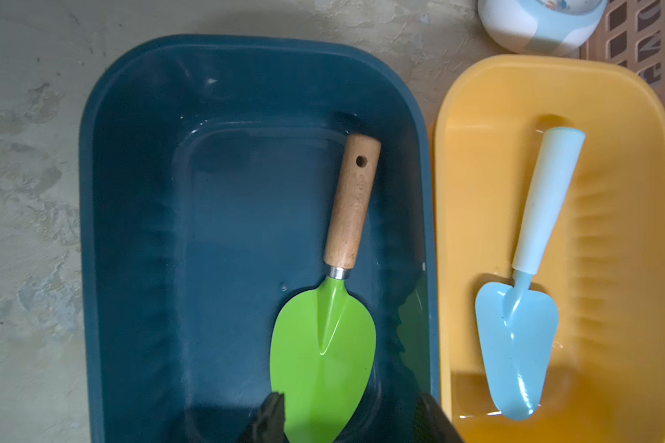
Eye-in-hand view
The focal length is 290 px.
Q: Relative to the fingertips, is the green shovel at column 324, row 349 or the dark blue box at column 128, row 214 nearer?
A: The green shovel.
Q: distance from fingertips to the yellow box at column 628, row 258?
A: 229mm.
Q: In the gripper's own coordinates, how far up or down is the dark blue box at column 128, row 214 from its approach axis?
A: 31mm up.
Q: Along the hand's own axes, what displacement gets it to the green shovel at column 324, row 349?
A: 21mm left, then 62mm down, then 83mm forward.
